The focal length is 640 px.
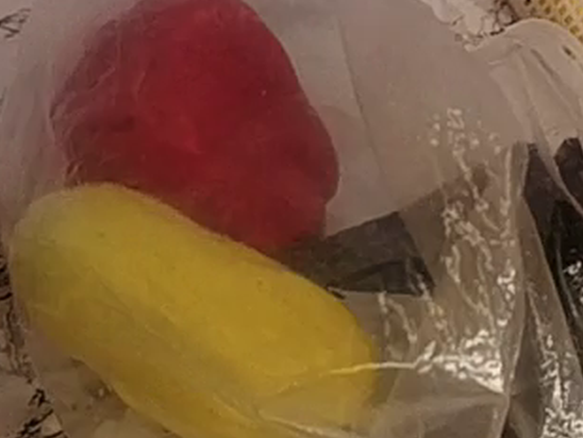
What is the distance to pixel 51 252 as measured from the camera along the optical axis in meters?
0.14

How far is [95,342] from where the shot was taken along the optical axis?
143mm

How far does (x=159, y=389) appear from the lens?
0.14 m

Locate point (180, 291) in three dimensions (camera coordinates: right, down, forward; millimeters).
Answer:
(-25, 16, 140)

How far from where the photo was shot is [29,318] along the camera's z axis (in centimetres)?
16.9

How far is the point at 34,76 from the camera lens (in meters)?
0.20

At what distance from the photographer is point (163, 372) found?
0.14 m

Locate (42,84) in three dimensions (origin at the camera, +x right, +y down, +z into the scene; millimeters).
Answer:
(-83, -42, 195)

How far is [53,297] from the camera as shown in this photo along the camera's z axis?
0.473 feet

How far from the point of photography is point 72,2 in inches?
8.72

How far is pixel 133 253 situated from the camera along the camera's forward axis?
0.467ft
